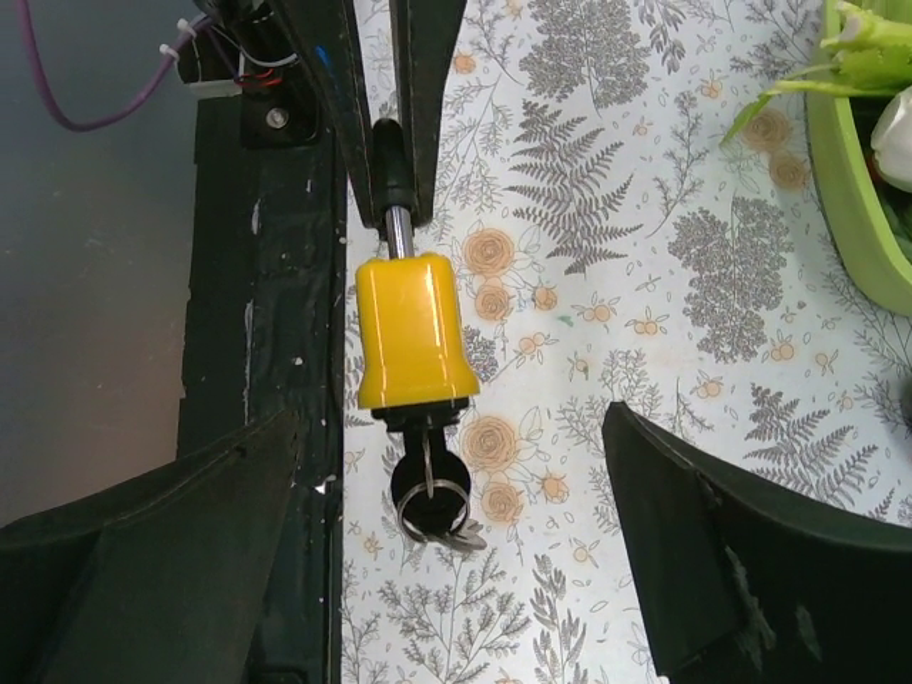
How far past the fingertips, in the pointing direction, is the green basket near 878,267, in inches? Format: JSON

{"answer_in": 7.1}

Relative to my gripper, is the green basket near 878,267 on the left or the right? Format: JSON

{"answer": "right"}

